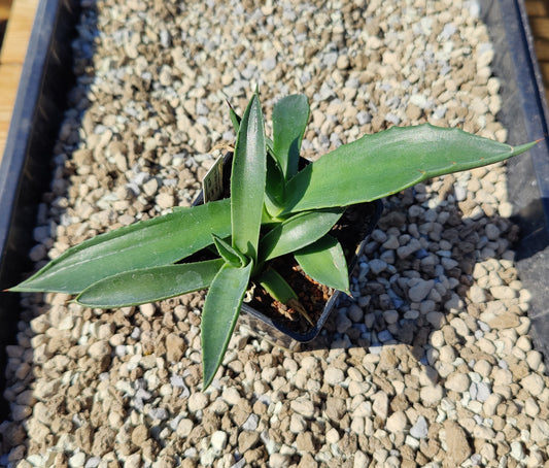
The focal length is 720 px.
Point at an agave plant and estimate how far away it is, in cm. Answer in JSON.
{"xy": [258, 221], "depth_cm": 34.7}
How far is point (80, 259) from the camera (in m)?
0.34
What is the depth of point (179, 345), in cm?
42.5
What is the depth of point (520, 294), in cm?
44.0
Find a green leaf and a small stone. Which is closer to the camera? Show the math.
Green leaf: pixel (390, 165), depth ≈ 33.1 cm
Small stone: pixel (456, 443), depth ≈ 39.6 cm
Compare the depths: 33.1 < 39.6
Closer to the camera: green leaf
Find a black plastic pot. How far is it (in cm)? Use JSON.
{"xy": [277, 326], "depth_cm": 36.7}
